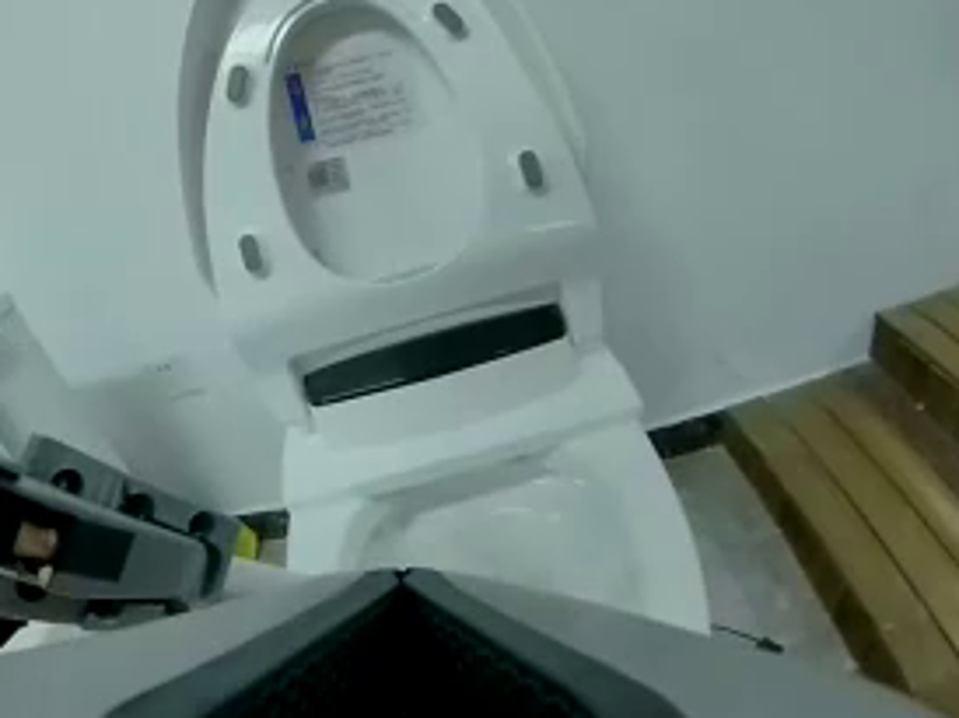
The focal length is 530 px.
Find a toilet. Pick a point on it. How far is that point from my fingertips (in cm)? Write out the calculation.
Where the fingertips would meet: pixel (373, 565), depth ≈ 10.7 cm
Toilet: pixel (393, 229), depth ≈ 60.0 cm
Ahead = object depth − fingertip depth = 60.0 − 10.7 = 49.3 cm
Right of the fingertips ≈ -0.7 cm
Down from the fingertips ≈ -15.3 cm
Straight-line distance = √(ahead² + right² + down²) = √(49.3² + (-0.7)² + (-15.3)²) = 51.6 cm
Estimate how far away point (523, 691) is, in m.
0.068
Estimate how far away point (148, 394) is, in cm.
88.1
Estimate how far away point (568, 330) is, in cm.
56.9
